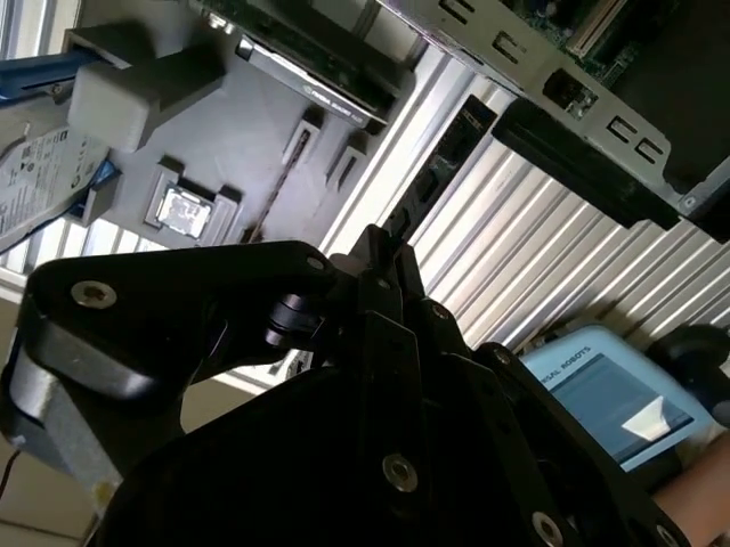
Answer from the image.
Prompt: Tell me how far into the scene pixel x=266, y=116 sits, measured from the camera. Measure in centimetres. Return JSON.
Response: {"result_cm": 32}

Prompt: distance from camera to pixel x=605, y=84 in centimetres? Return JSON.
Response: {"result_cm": 30}

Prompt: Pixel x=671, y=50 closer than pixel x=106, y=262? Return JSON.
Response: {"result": false}

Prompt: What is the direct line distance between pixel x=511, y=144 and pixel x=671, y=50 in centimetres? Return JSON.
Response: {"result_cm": 16}

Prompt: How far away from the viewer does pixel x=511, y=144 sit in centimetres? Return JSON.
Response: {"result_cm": 20}

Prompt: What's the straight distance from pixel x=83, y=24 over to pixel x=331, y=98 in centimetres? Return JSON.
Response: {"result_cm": 18}

